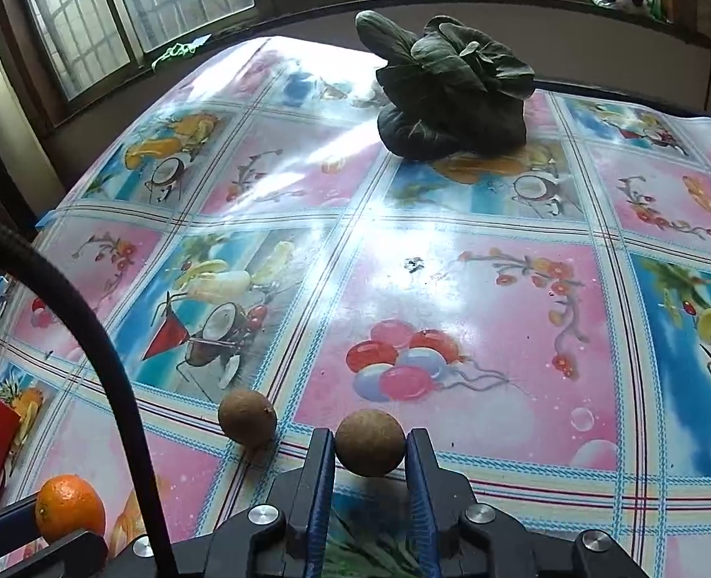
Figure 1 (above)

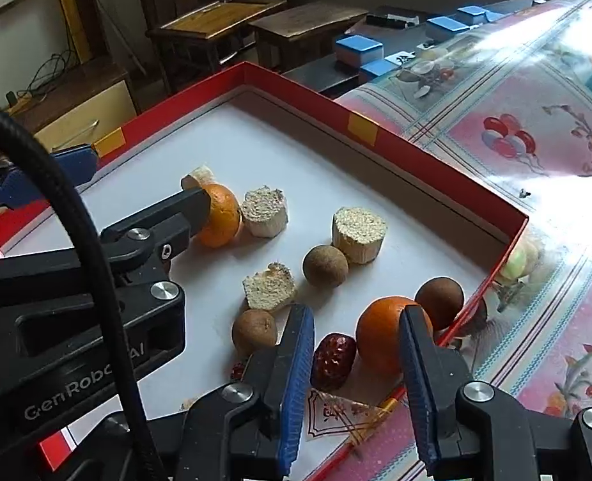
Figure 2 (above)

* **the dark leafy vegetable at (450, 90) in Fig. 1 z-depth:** 0.25 meters.
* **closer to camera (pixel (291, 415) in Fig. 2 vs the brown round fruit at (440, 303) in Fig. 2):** Pixel (291, 415) in Fig. 2.
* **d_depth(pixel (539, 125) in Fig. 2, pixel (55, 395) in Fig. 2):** 0.20 meters.
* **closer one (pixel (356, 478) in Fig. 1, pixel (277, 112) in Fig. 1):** Pixel (356, 478) in Fig. 1.
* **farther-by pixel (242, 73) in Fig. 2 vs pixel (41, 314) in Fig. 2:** 0.25 meters.
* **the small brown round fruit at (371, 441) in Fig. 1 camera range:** 0.11 meters.
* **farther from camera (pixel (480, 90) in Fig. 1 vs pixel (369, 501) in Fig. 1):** Pixel (480, 90) in Fig. 1.
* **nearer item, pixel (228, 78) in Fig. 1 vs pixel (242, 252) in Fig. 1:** Pixel (242, 252) in Fig. 1.
